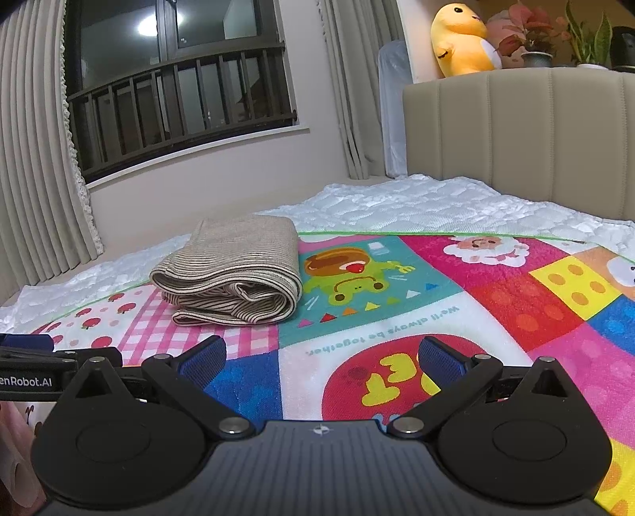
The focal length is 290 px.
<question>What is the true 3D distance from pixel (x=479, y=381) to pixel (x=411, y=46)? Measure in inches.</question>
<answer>The distance is about 45.7 inches.</answer>
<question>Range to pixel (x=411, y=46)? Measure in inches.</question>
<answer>The depth is 32.3 inches.</answer>
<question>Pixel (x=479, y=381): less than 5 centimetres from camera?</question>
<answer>No</answer>
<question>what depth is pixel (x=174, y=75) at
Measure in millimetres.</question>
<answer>About 1219 millimetres.</answer>
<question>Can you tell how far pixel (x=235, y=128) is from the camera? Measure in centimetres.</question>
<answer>Estimated at 147.1 centimetres.</answer>
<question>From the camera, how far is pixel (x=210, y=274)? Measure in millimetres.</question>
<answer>That's 291 millimetres.</answer>
